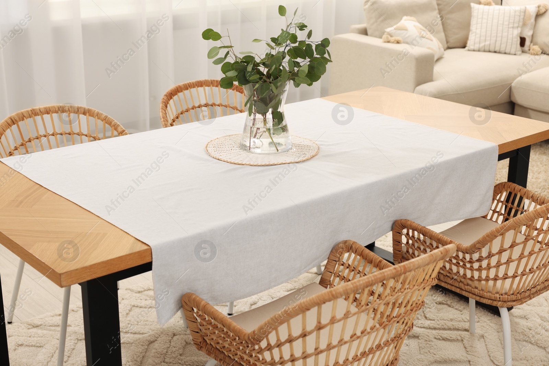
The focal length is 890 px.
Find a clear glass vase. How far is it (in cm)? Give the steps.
Position in the image: (266, 119)
Opposite edges: (265, 83), (266, 153)
Apparent size = sqrt((266 - 265)**2 + (153 - 83)**2) = 70 px
True size ~ 24.4 cm
Distance from the camera = focal length * true size / apparent size = 890 * 24.4 / 70 = 310.2 cm
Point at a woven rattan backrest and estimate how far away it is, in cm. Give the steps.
Position in the image: (200, 102)
Opposite edges: (160, 108), (243, 95)
Apparent size = sqrt((243 - 160)**2 + (108 - 95)**2) = 84 px
True size ~ 37.5 cm
Distance from the camera = focal length * true size / apparent size = 890 * 37.5 / 84 = 397.3 cm
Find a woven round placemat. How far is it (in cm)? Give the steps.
Position in the image: (244, 157)
Opposite edges: (206, 150), (318, 152)
Apparent size = sqrt((318 - 206)**2 + (152 - 150)**2) = 112 px
True size ~ 39.6 cm
Distance from the camera = focal length * true size / apparent size = 890 * 39.6 / 112 = 314.7 cm
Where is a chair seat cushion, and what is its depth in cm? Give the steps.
Position in the image: (495, 261)
Opposite edges: (446, 229), (531, 280)
Apparent size = sqrt((531 - 446)**2 + (280 - 229)**2) = 99 px
True size ~ 33.8 cm
Distance from the camera = focal length * true size / apparent size = 890 * 33.8 / 99 = 303.9 cm
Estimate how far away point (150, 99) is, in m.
5.62
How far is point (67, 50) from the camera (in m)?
5.07
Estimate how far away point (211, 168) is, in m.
3.00
